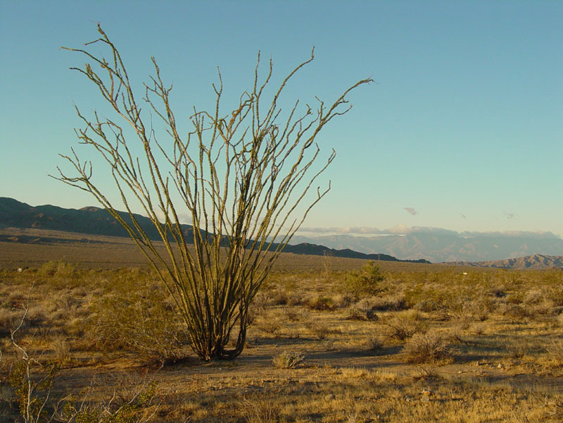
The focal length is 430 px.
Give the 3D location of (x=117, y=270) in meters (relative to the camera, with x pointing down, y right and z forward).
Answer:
(5.05, -14.13, 37.16)

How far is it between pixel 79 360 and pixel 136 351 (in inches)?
50.8

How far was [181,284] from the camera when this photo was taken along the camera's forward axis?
710cm

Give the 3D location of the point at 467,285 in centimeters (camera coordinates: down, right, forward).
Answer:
(415, 1051, 2439)

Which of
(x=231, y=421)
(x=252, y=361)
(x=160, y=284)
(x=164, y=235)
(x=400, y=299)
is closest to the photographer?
(x=231, y=421)

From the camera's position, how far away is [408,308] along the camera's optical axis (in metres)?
17.7

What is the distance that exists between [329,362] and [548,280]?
21712 millimetres

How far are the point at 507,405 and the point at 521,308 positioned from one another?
11.6 m

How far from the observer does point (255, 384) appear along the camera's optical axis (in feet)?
21.3

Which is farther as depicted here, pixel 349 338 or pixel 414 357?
pixel 349 338

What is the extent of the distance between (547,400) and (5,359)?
28.5 feet

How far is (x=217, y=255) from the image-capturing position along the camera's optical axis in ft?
23.3

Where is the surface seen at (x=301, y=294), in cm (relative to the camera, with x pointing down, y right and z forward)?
(427, 104, 2231)

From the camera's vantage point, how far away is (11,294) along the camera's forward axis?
1869cm

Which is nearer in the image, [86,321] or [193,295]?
[193,295]

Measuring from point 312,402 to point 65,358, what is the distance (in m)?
5.05

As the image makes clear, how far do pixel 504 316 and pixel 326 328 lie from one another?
7.19m

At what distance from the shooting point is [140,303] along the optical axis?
862cm

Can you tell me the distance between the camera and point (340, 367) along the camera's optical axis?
7965 millimetres

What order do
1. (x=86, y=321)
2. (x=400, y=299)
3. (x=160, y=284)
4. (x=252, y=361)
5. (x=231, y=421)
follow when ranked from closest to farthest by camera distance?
(x=231, y=421) → (x=252, y=361) → (x=86, y=321) → (x=400, y=299) → (x=160, y=284)

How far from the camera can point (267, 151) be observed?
7012 millimetres

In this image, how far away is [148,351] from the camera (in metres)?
7.94
